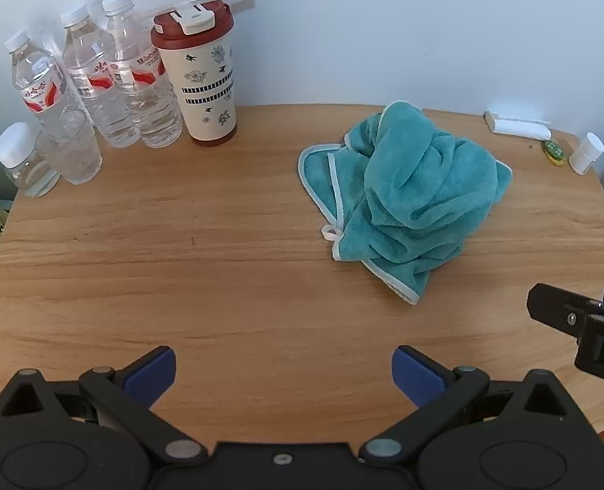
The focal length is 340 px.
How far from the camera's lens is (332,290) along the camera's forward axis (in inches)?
13.27

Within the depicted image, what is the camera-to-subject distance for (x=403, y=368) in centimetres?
12.2

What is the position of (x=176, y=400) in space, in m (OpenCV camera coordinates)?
(-0.118, 0.148, 0.286)

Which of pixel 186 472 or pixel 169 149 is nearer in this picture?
pixel 186 472

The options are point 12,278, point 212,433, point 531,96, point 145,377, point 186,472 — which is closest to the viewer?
point 186,472

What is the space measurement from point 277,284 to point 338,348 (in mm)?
86

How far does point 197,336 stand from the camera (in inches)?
12.35

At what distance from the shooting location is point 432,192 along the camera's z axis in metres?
0.311

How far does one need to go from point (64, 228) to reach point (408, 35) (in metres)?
0.500

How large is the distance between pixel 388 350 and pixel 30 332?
409mm

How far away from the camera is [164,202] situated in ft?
1.245

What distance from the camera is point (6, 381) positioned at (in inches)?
10.83

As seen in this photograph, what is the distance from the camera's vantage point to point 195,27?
26.1 centimetres

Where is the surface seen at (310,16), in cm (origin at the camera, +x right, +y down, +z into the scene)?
(1.3, -26.9, 33.7)

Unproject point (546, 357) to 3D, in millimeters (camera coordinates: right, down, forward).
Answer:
(285, 126, 305)

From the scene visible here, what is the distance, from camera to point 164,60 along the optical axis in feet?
0.973

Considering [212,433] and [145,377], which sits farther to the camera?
[212,433]

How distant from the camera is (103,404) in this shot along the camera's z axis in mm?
66

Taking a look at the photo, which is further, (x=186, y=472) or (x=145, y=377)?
(x=145, y=377)

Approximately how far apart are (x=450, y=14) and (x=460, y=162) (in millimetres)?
195

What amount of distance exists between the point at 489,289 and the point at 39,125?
0.586 metres

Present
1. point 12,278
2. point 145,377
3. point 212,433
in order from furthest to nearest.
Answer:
point 12,278 > point 212,433 > point 145,377

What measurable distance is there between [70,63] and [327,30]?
0.305 meters
